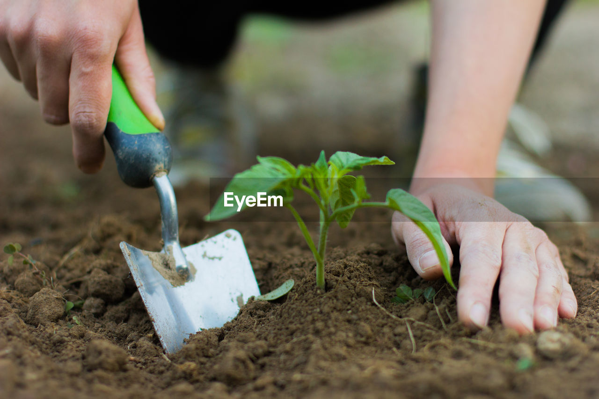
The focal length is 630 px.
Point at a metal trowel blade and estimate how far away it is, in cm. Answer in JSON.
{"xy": [197, 293], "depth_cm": 42.1}
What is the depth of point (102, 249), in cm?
48.7
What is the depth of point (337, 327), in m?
0.35
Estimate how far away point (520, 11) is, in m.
0.50
